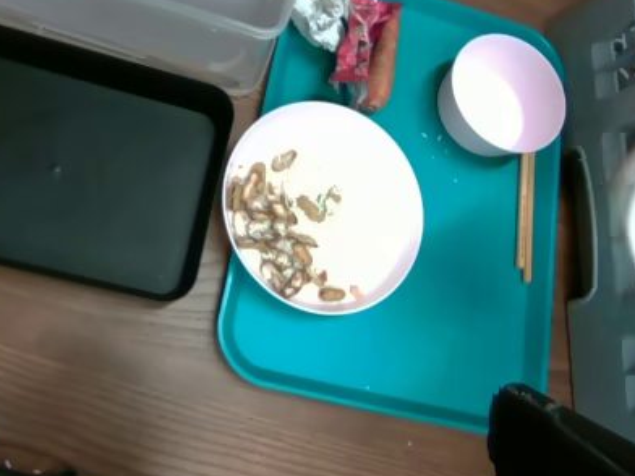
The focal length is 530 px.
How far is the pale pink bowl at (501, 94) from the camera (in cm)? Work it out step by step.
True size ≈ 12.4 cm
Opposite edges: (439, 94), (564, 94)
Size in pixels = 564 - 439 = 125 px
Distance from the camera = focal length · true size / size in pixels = 530 · 12.4 / 125 = 52.6 cm
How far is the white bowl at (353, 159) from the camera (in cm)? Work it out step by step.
True size ≈ 18.5 cm
Opposite edges: (246, 132), (398, 284)
Size in pixels = √((398 - 246)² + (284 - 132)²) = 215 px
Distance from the camera = focal length · true size / size in pixels = 530 · 18.5 / 215 = 45.6 cm
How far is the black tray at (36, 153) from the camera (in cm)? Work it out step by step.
True size ≈ 18.8 cm
Opposite edges: (6, 262), (58, 45)
Size in pixels = √((58 - 6)² + (262 - 45)²) = 223 px
Distance from the camera = focal length · true size / size in pixels = 530 · 18.8 / 223 = 44.7 cm
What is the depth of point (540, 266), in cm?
50.2
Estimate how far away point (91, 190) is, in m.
0.443
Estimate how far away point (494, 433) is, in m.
0.095
